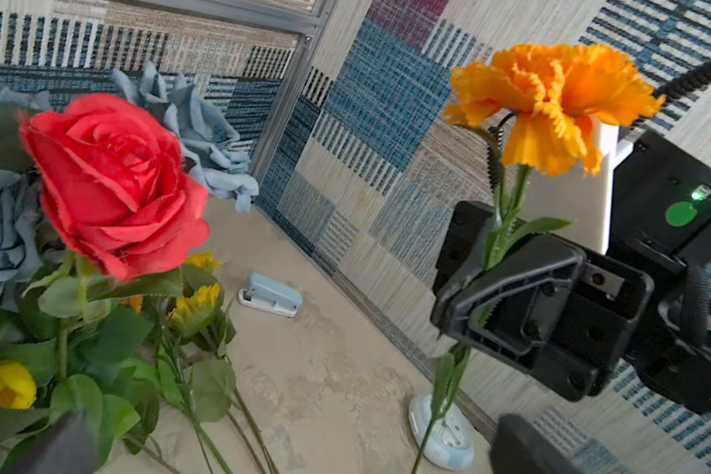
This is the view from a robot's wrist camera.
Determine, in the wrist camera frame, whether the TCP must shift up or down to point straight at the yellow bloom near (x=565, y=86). Up.
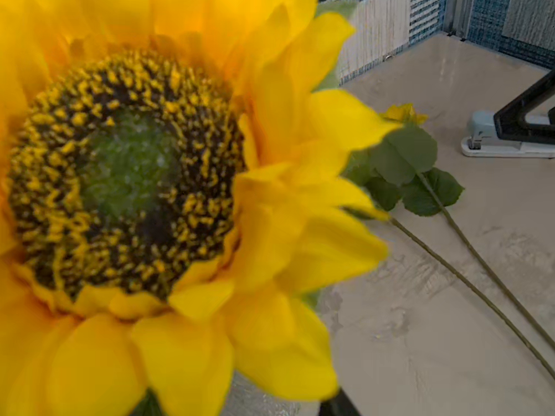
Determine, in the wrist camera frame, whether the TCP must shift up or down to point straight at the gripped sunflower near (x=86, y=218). Up.
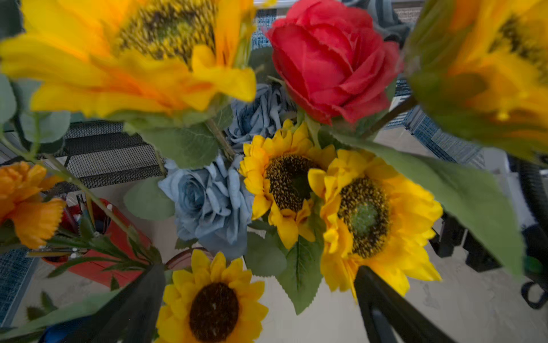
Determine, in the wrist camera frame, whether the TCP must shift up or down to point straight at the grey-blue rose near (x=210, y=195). Up.
